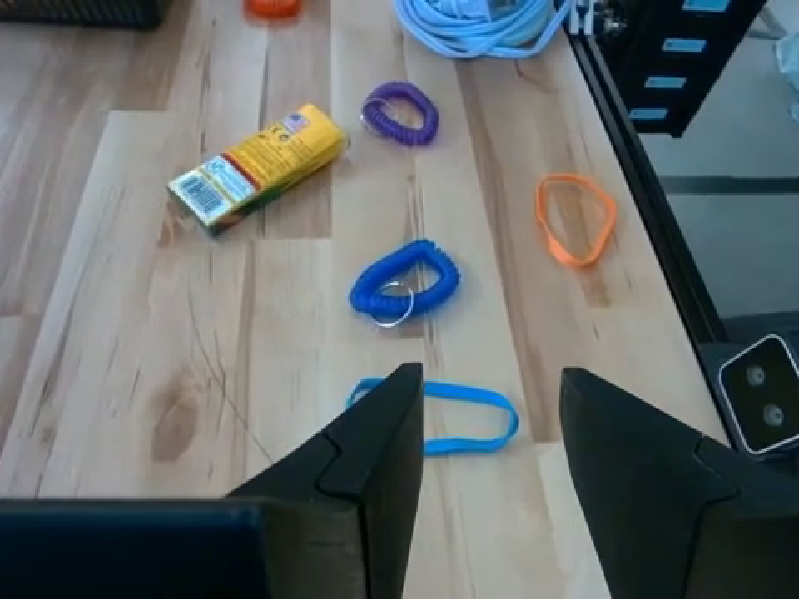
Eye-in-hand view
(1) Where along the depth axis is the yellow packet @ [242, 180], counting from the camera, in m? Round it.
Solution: 0.29 m
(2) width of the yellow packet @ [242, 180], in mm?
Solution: 38 mm
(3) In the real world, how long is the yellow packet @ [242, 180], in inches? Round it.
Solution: 4 in
